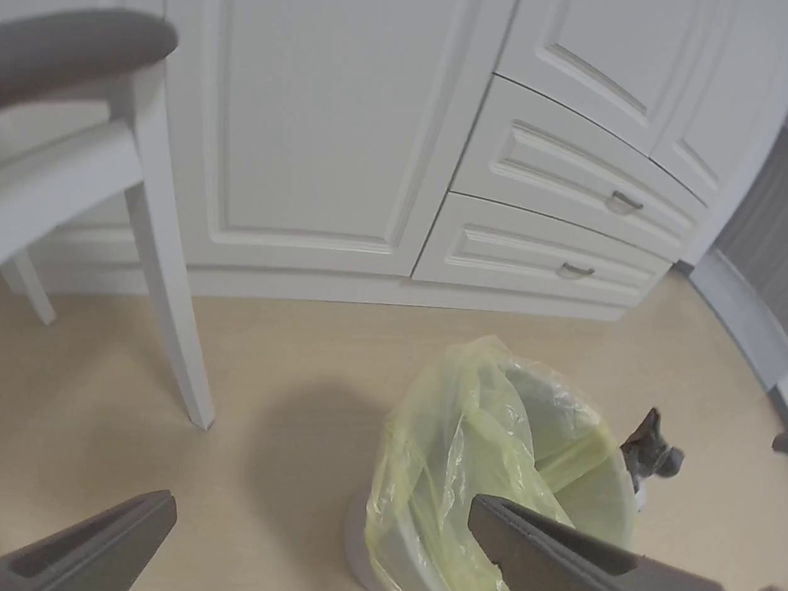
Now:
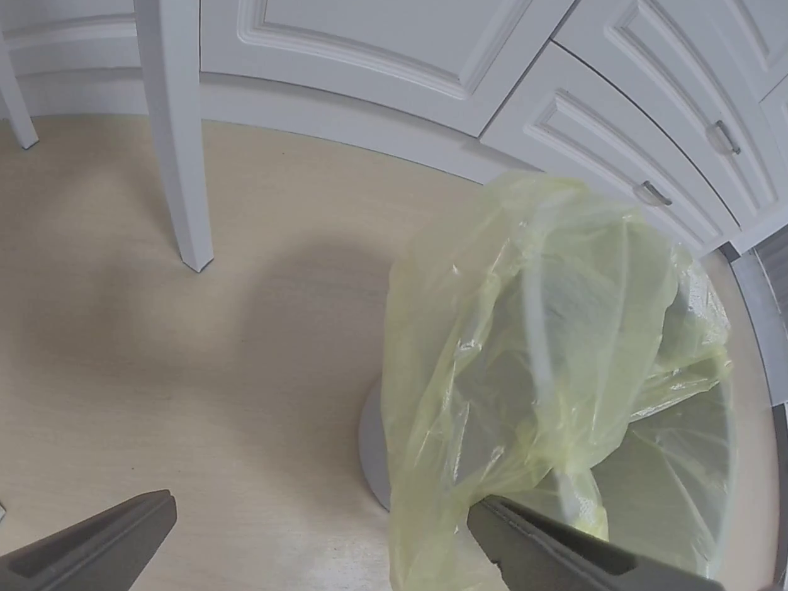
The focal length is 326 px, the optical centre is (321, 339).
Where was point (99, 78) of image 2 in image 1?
[105, 267]
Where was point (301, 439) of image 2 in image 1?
[299, 549]
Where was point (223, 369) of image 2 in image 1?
[233, 503]
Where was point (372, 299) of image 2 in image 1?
[341, 431]
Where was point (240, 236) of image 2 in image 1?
[233, 396]
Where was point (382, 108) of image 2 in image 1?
[330, 271]
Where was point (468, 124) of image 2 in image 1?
[400, 269]
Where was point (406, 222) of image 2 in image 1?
[362, 359]
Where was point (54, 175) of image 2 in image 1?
[76, 350]
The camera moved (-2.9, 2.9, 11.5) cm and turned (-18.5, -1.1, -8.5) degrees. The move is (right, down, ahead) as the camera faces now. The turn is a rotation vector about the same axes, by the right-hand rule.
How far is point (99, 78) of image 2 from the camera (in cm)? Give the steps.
In image 1: (105, 267)
Lens distortion: too large to triangulate
Depth ~ 31.9 cm
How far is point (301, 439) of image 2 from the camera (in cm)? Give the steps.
In image 1: (299, 549)
Lens distortion: too large to triangulate
Depth ~ 30.0 cm
